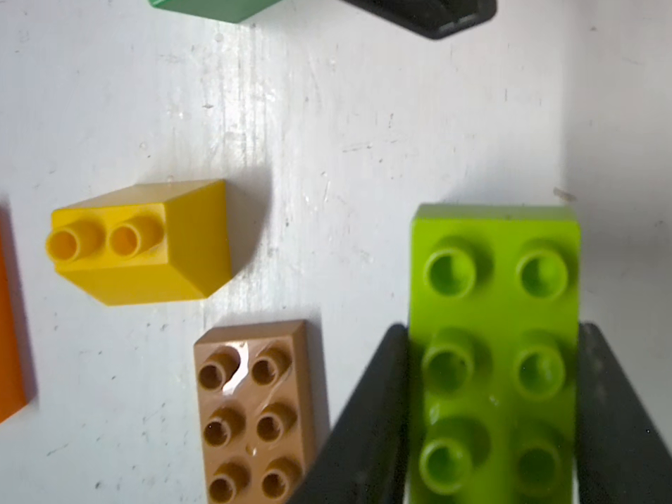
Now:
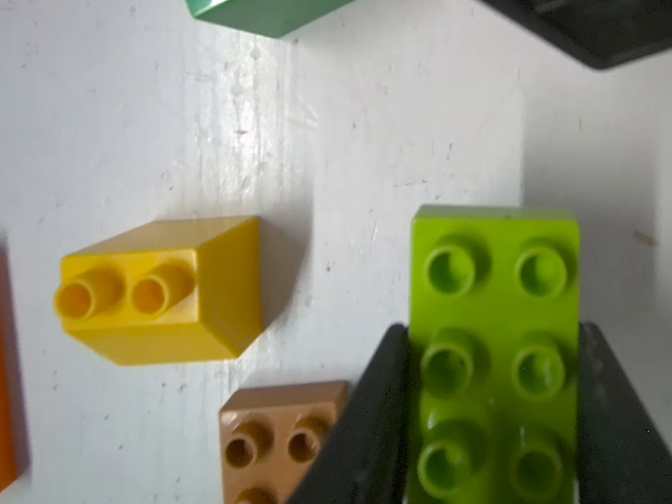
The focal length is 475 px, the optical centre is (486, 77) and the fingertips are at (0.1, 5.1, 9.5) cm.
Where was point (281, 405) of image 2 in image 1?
[247, 339]
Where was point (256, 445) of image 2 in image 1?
[224, 371]
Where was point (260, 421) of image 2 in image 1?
[228, 351]
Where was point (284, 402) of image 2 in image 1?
[250, 337]
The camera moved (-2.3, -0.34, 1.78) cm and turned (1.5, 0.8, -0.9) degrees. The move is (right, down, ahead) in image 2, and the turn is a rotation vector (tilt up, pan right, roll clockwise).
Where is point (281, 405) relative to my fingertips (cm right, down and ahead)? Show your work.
In image 1: (247, 339)
Lens distortion: small
Corrected for the turn = (247, 339) rotated by (-1.5, -0.8, 0.9) degrees = (231, 354)
Parallax in y = 354 − 405 = -51 px
Pixels from centre = 354 − 77 = 277 px
Depth = (focal length × move down − pixels from centre × move ahead) / parallax = (475 × (-0.34) − 277 × 1.78) / (-51) = (-161.5 − 493.06) / (-51) = -654.56 / (-51) = 12.8 cm
Right of the camera ≈ -5.5 cm
Down from the camera ≈ 8.3 cm
From the fingertips = (right, down, depth) − fingertips = (-5.5, 8.3, 12.8) − (0.1, 5.1, 9.5) = (-5.6, 3.2, 3.3) cm
Would closing now pinch that exact spot? no
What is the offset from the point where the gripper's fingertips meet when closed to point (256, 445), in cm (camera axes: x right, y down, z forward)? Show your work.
In image 1: (224, 371)
Lens distortion: small
Corrected for the turn = (224, 371) rotated by (-1.5, -0.8, 0.9) degrees = (206, 387)
Parallax in y = 387 − 445 = -58 px
Pixels from centre = 387 − 77 = 310 px
Depth = (focal length × move down − pixels from centre × move ahead) / parallax = (475 × (-0.34) − 310 × 1.78) / (-58) = (-161.5 − 551.8) / (-58) = -713.3 / (-58) = 12.3 cm
Right of the camera ≈ -6.0 cm
Down from the camera ≈ 8.9 cm
From the fingertips = (right, down, depth) − fingertips = (-6.0, 8.9, 12.3) − (0.1, 5.1, 9.5) = (-6.1, 3.8, 2.8) cm
Would closing now pinch that exact spot? no
